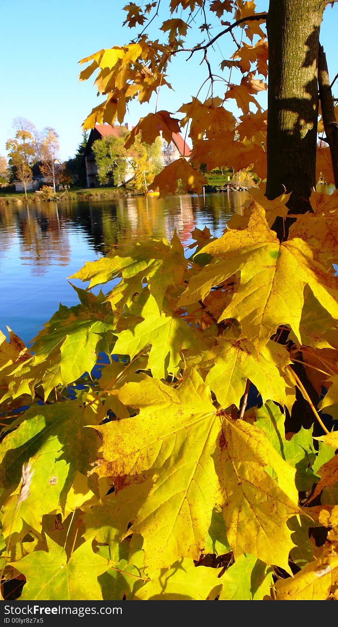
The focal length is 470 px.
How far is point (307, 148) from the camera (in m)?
2.213
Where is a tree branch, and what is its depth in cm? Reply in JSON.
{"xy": [221, 34], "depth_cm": 263.0}
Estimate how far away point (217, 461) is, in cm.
141.0
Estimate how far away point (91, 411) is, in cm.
172.8
